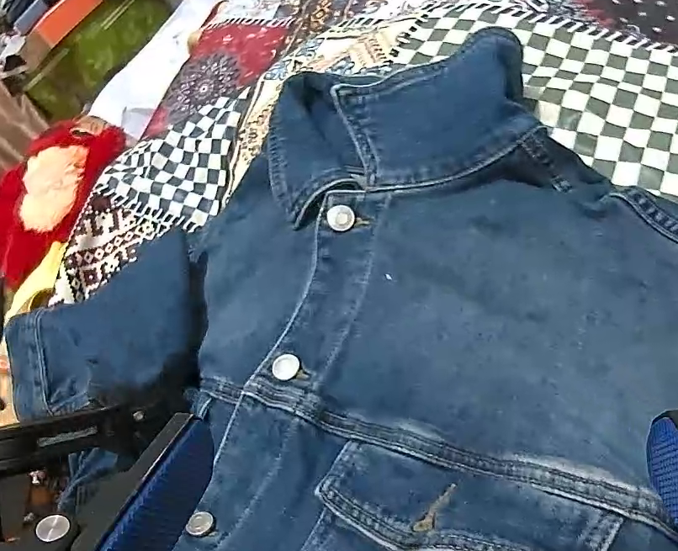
What's the depth to the patchwork bedspread seen at x=667, y=109?
=> 26.1 cm
Is it the red plush toy seen at x=41, y=193 or the point at x=445, y=427 that's farther from the camera?
=> the red plush toy seen at x=41, y=193
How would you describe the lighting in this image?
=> Bright and fairly even.
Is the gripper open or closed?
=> Wide open.
Estimate the distance between the camera and the denim jacket seen at x=474, y=335.
=> 24.5 cm
In this image, which is closer: the chest pocket seen at x=467, y=528 or the point at x=139, y=34?
=> the chest pocket seen at x=467, y=528
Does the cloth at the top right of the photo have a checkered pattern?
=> Yes, it has a checkered pattern.
